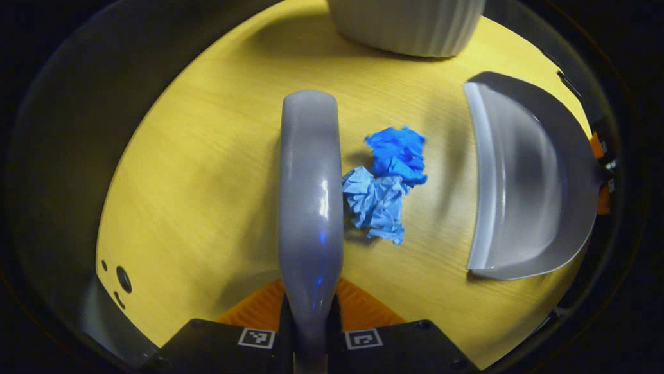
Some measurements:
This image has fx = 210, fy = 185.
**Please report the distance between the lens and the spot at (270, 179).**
175 millimetres

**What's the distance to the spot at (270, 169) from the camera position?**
177 millimetres

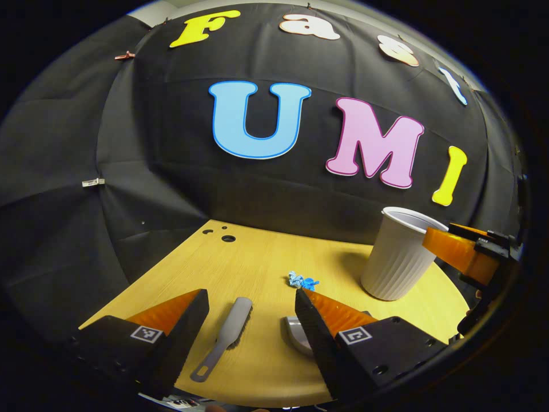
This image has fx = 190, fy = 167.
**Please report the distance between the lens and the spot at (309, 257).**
595 millimetres

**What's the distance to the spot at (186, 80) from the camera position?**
469 millimetres

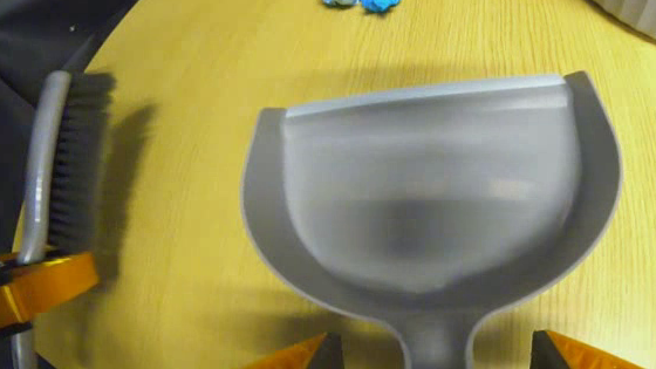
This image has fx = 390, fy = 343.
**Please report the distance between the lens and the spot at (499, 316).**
160 millimetres

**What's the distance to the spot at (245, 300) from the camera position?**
213 millimetres

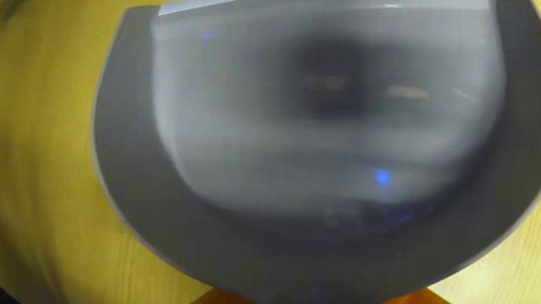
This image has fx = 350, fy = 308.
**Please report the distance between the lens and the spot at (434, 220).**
123 millimetres

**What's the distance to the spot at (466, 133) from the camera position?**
128 millimetres

